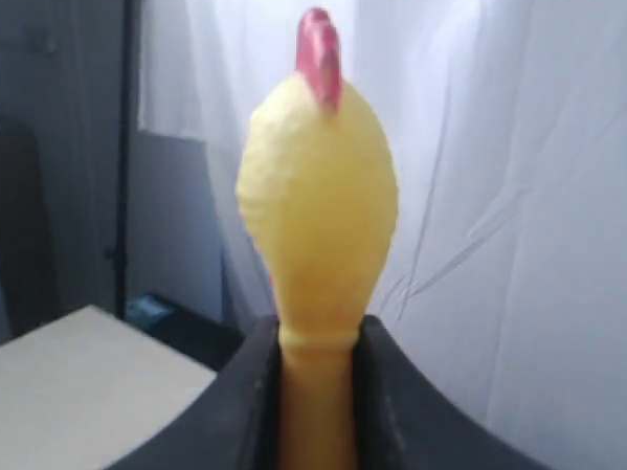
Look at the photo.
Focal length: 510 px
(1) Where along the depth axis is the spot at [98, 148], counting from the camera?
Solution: 1337mm
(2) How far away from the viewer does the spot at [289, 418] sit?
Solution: 105mm
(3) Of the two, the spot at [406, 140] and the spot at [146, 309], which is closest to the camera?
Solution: the spot at [406, 140]
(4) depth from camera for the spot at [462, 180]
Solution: 709mm
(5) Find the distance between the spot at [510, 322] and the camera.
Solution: 726mm
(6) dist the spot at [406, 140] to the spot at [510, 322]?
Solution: 295mm
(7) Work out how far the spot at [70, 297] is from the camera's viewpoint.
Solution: 1641mm
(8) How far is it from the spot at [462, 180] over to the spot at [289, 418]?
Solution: 649mm
